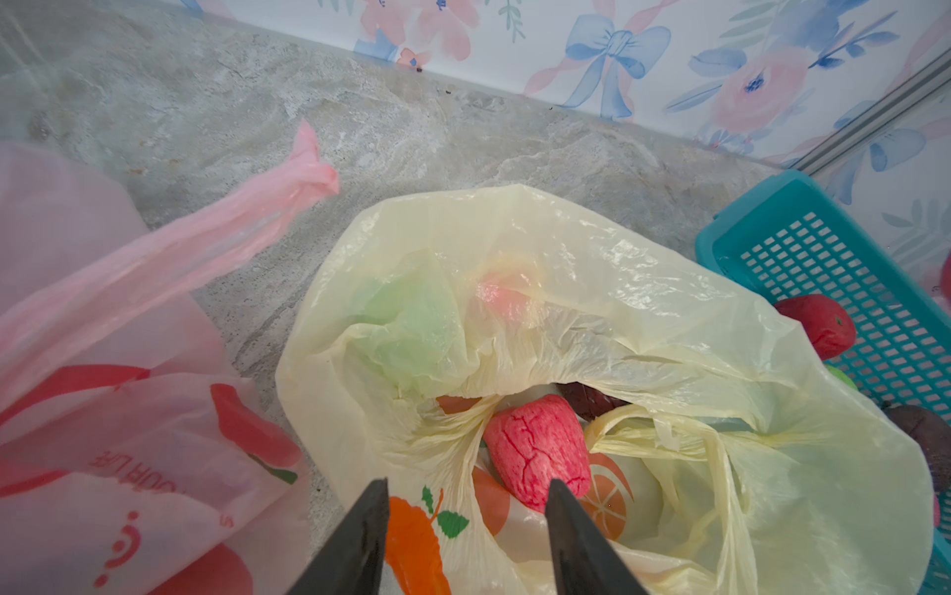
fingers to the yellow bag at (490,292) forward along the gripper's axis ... 136 mm
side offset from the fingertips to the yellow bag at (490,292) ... right: 14 mm
